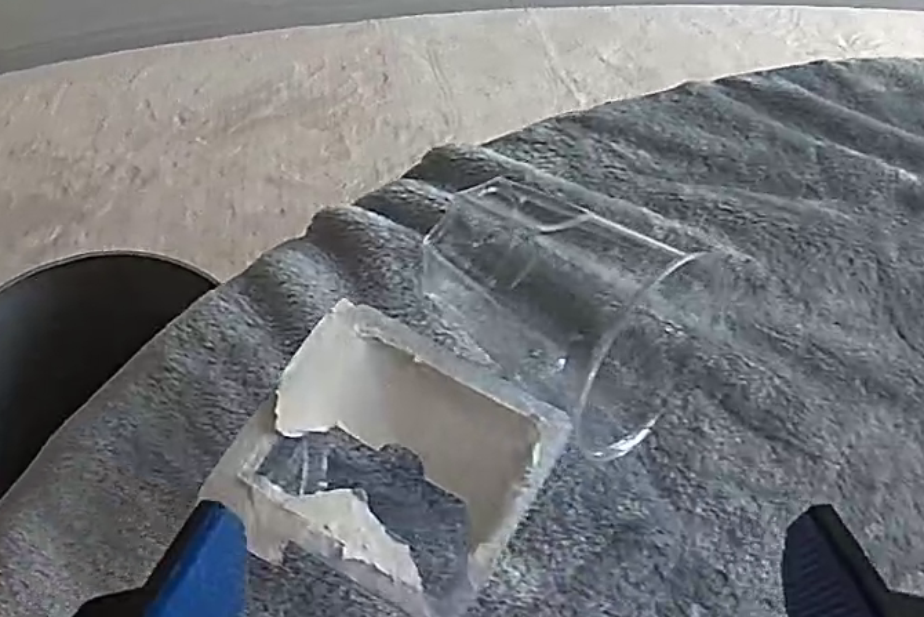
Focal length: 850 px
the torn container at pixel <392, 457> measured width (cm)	7.4
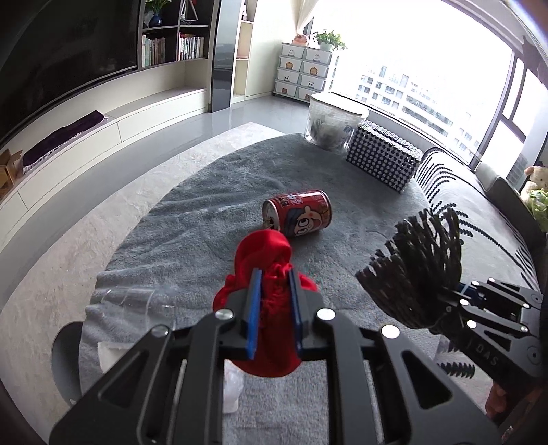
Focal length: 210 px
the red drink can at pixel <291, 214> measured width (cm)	6.0
